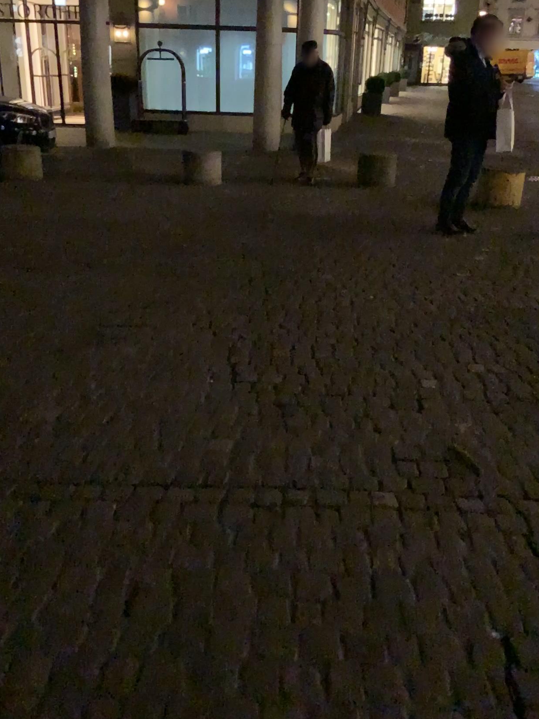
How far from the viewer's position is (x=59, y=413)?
272cm

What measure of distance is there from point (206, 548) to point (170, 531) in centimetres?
13

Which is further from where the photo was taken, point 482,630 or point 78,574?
point 78,574

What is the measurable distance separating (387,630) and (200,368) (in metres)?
1.73

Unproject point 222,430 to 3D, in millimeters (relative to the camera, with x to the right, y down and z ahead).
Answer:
(-175, 267, 2635)

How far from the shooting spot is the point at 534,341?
142 inches

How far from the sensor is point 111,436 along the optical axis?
2558 mm

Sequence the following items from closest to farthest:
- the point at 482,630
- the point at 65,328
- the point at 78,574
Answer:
the point at 482,630 < the point at 78,574 < the point at 65,328

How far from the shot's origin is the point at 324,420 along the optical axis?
8.98 feet

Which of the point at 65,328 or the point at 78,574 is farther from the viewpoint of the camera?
the point at 65,328

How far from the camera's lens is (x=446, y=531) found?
207 centimetres

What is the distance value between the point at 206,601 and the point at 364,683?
45 cm

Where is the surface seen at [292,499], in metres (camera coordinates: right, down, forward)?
(0.07, 0.44, 2.21)

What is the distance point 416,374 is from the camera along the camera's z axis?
3.18 metres

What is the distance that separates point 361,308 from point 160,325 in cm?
117

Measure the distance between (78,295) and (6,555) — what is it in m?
2.47

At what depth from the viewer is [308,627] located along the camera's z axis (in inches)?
66.6

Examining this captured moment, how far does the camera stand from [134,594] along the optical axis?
1791 mm

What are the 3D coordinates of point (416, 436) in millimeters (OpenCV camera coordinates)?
(557, 293, 2636)

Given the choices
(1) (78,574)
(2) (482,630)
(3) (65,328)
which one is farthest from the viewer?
(3) (65,328)

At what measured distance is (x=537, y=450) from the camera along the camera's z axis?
2567 millimetres

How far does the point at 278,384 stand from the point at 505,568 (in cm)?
136

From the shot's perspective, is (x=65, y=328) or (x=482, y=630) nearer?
(x=482, y=630)
